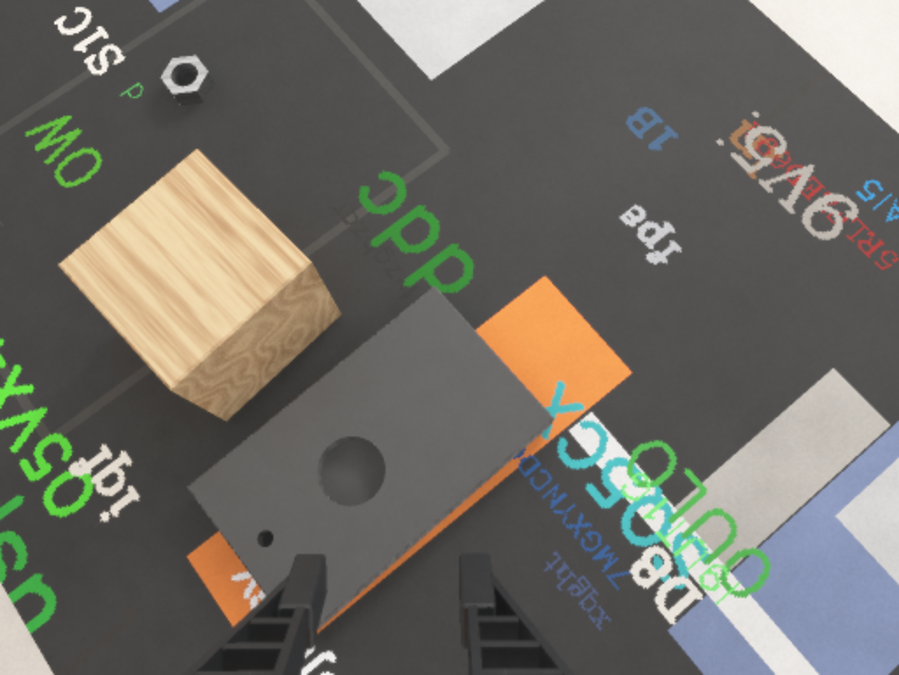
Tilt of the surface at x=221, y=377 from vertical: 0°
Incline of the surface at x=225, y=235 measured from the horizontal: 0°
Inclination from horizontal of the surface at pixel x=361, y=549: 0°
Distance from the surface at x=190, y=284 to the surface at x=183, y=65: 4 in
